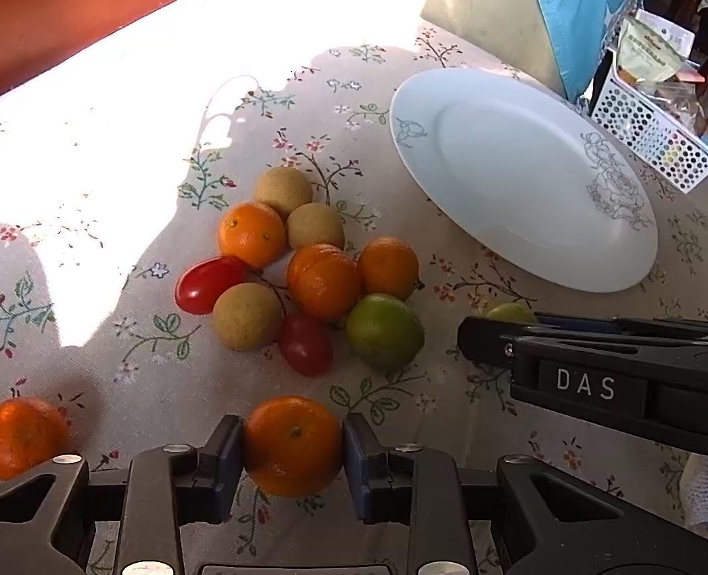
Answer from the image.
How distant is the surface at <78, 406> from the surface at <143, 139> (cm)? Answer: roughly 15.9 cm
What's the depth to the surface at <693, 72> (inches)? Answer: It's 44.6 in away.
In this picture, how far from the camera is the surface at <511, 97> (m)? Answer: It's roughly 0.361 m from the lens.
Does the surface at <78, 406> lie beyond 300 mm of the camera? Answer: No.
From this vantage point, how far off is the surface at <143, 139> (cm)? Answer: I'd say 25.6 cm.
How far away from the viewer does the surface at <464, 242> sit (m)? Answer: Maybe 0.270 m.
